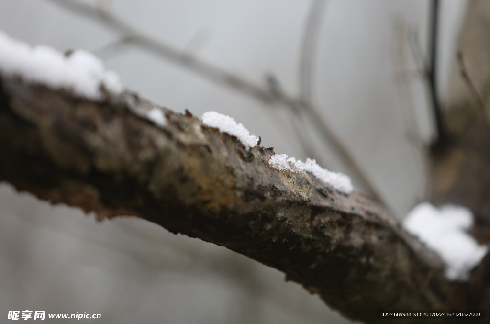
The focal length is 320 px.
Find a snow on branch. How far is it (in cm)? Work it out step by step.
Position in the image: (447, 237)
Endpoints: (417, 205), (474, 266)
Span in the image = sqrt((474 - 417)^2 + (266 - 205)^2) = 83 px
True span: about 5.0 cm
Distance from the camera = focal length * true span / span in the image = 320 * 5.0 / 83 = 19.3 cm
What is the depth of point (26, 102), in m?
0.072
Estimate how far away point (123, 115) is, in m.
0.081
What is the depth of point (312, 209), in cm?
10.9
